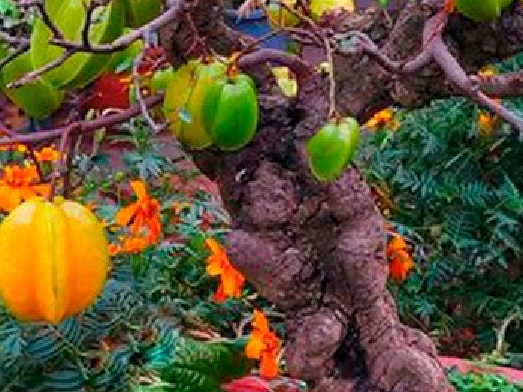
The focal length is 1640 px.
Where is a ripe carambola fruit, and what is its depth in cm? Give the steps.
Location: (50, 261)
Endpoints: (24, 320), (75, 202)
Apparent size = √((75 - 24)² + (320 - 202)²) = 129 px
True size ≈ 7.4 cm
Depth = focal length × true size / apparent size = 1640 × 7.4 / 129 = 94.1 cm
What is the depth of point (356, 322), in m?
1.203
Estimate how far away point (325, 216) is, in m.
1.169
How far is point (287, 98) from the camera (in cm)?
115.1
